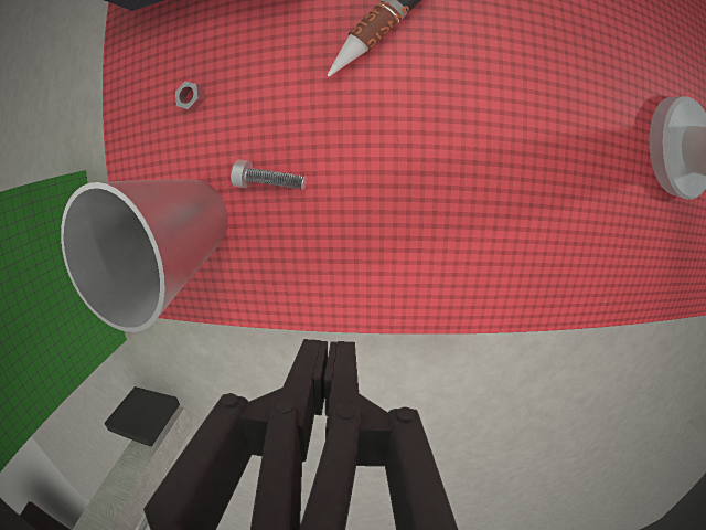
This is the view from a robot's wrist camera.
wrist cam says up or down from the gripper axis for the nut?
up
Tell me the gap between the fingertips and the cup.
about 17.5 centimeters
Looking through the wrist camera, do I go up or down to face the marker head-on?
up
